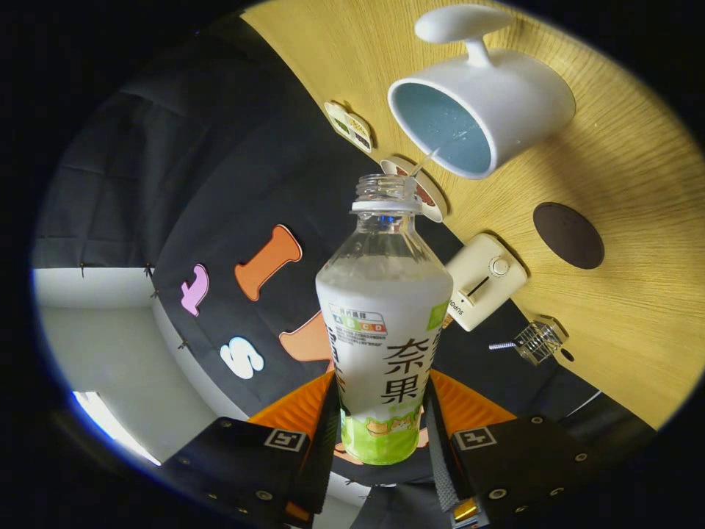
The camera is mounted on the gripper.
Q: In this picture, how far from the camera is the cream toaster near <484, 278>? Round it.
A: Approx. 31 cm
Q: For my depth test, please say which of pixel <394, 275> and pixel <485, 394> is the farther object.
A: Pixel <485, 394>
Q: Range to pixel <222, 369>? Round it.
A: Approx. 87 cm
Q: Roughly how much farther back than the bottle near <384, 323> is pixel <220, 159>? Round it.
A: Approx. 71 cm
